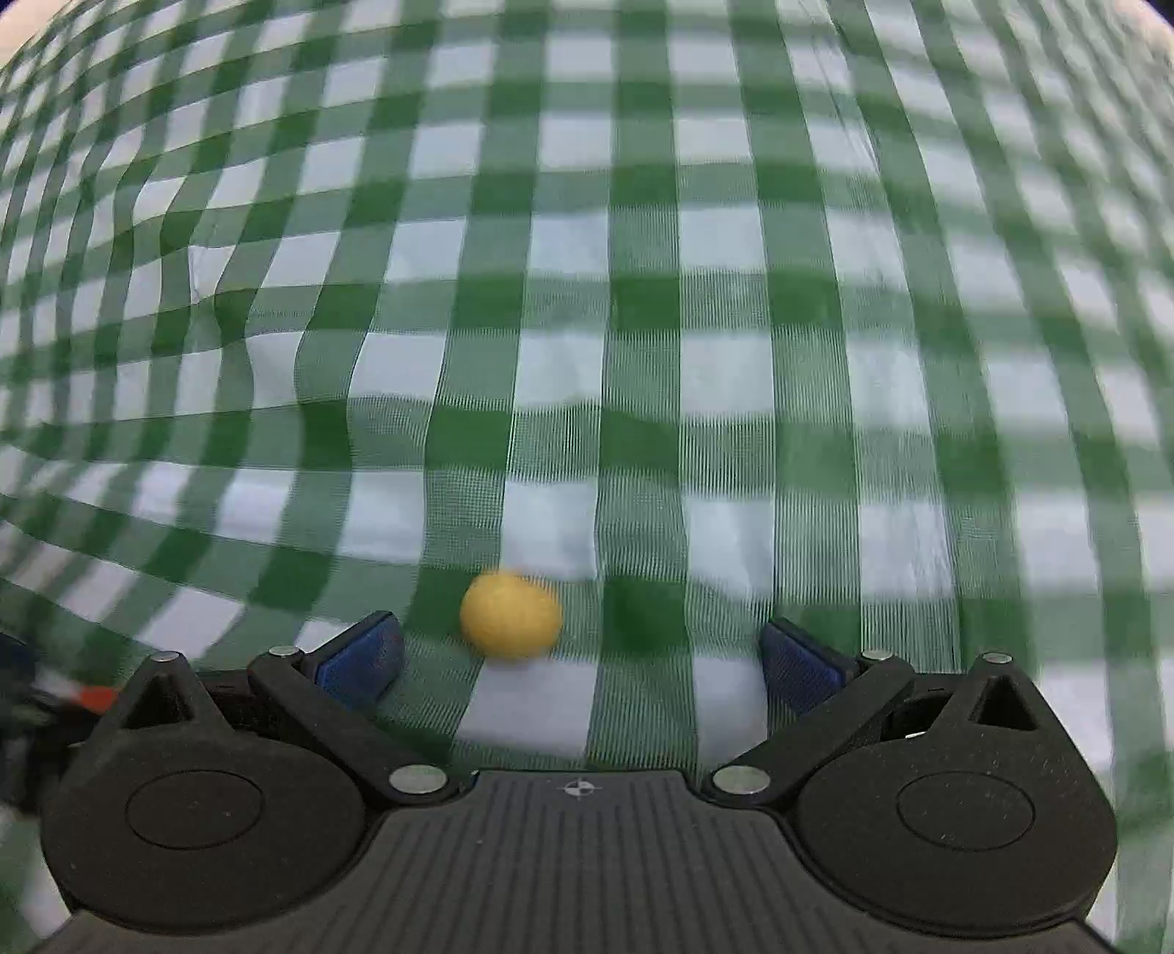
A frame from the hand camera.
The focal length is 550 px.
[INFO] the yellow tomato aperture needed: 2.8 centimetres
